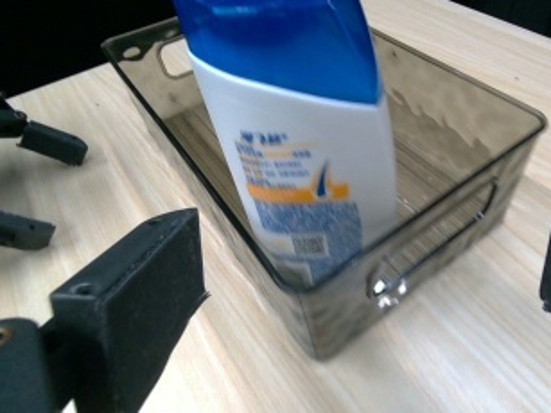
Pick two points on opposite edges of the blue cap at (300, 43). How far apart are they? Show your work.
Physical span ≈ 4.9 cm
Opposite edges: (189, 43), (370, 43)
Apparent span = 370 - 189 = 181 px
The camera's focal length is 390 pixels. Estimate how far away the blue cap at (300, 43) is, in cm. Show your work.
Distance from the camera = focal length × physical span / apparent span = 390 × 4.9 / 181 = 10.6 cm
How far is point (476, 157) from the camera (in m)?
0.246
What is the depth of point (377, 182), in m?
0.135
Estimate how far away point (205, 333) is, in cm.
21.2
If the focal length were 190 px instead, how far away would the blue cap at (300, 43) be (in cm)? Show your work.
Distance from the camera = focal length × physical span / apparent span = 190 × 4.9 / 181 = 5.1 cm
